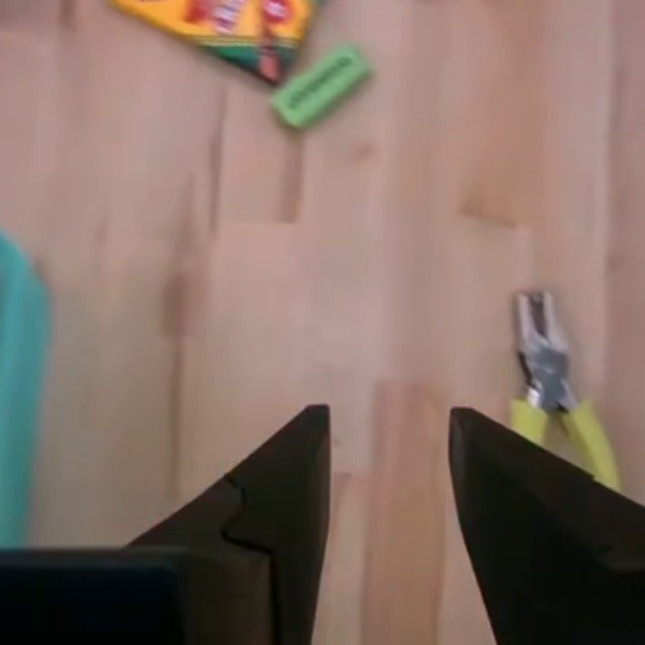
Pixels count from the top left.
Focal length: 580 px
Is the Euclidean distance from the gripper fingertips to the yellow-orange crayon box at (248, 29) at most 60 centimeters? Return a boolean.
true
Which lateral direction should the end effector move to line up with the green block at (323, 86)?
left
